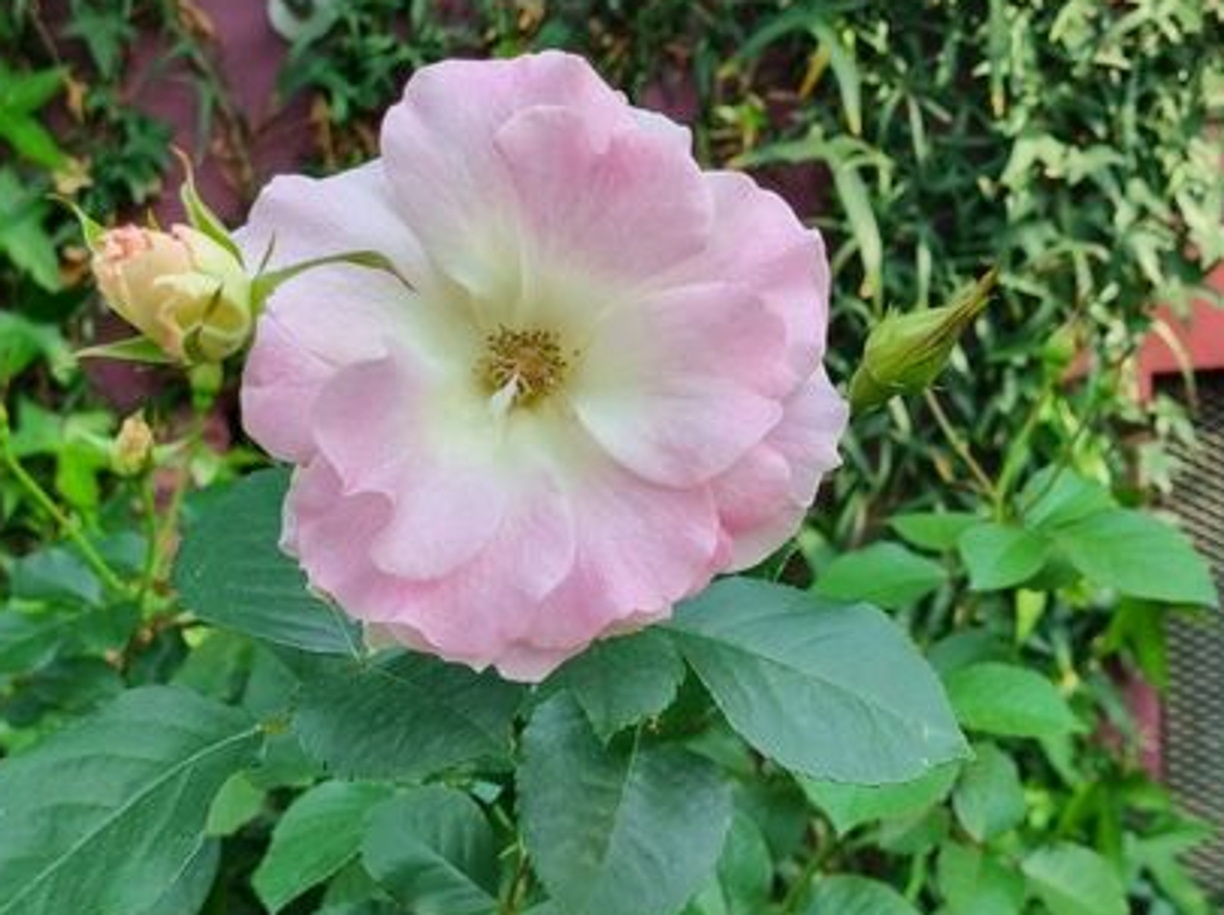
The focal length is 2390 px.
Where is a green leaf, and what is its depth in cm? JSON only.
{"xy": [61, 841], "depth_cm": 34.3}
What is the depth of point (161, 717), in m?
0.372
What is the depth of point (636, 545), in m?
0.327
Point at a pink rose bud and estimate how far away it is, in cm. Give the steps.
Pixel: (176, 291)
Edges: (95, 240), (252, 336)
Span in pixels = sqrt((252 - 95)^2 + (336 - 240)^2) = 184 px
True span: about 2.5 cm
Distance from the camera = focal length * true span / span in pixels = 2390 * 2.5 / 184 = 32.5 cm
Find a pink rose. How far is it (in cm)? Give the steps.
Pixel: (536, 369)
Edges: (506, 671), (572, 55)
Span in pixels = sqrt((572 - 506)^2 + (671 - 55)^2) = 620 px
True span: about 8.7 cm
Distance from the camera = focal length * true span / span in pixels = 2390 * 8.7 / 620 = 33.5 cm
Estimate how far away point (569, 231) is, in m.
0.338
